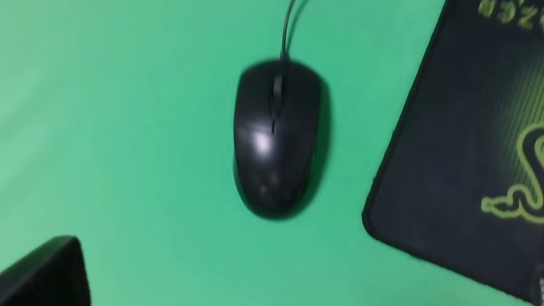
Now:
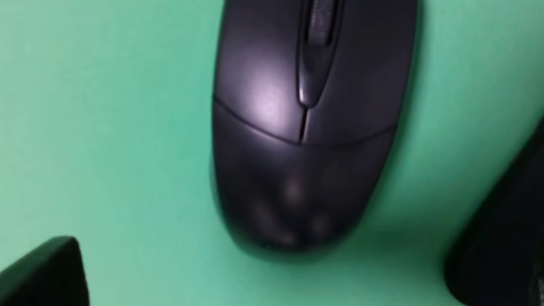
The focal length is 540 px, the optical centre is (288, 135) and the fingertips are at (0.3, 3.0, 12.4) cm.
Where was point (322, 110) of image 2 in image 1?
[281, 121]
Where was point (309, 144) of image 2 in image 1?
[277, 134]
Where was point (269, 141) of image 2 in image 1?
[258, 135]
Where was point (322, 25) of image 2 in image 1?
[278, 89]
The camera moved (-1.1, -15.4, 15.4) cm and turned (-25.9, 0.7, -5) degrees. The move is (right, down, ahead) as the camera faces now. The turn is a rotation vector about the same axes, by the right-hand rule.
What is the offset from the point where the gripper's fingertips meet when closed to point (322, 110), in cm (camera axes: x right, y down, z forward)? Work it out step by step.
Same point in image 1: (281, 121)
Lens distortion: small
Corrected for the turn = (281, 121) rotated by (25.9, -0.7, 5) degrees = (286, -145)
Parallax in y = -145 - 110 = -255 px
Pixels from centre = -145 - 135 = -280 px
Depth = (focal length * move down - pixels from centre * move ahead) / parallax = (540 * (-15.4) - (-280) * 15.4) / (-255) = (-8316 - (-4312)) / (-255) = -4004 / (-255) = 15.7 cm
Right of the camera = (x - centre x) * depth / focal length = (322 - 288) * 15.7 / 540 = 1.0 cm
Down from the camera = (y - centre y) * depth / focal length = (110 - 135) * 15.7 / 540 = -0.7 cm
Offset = (right, down, depth) - fingertips = (1.0, -0.7, 15.7) - (0.3, 3.0, 12.4) = (0.7, -3.7, 3.3) cm
Would the fingertips close on that exact spot? no
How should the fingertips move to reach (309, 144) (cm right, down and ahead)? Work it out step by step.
Same point in image 1: (277, 134)
Lens distortion: small
Corrected for the turn = (277, 134) rotated by (25.9, -0.7, 5) degrees = (280, -130)
Parallax in y = -130 - 144 = -274 px
Pixels from centre = -130 - 135 = -265 px
Depth = (focal length * move down - pixels from centre * move ahead) / parallax = (540 * (-15.4) - (-265) * 15.4) / (-274) = (-8316 - (-4081)) / (-274) = -4235 / (-274) = 15.5 cm
Right of the camera = (x - centre x) * depth / focal length = (309 - 288) * 15.5 / 540 = 0.6 cm
Down from the camera = (y - centre y) * depth / focal length = (144 - 135) * 15.5 / 540 = 0.3 cm
Offset = (right, down, depth) - fingertips = (0.6, 0.3, 15.5) - (0.3, 3.0, 12.4) = (0.3, -2.7, 3.1) cm
Would the fingertips close on that exact spot? no
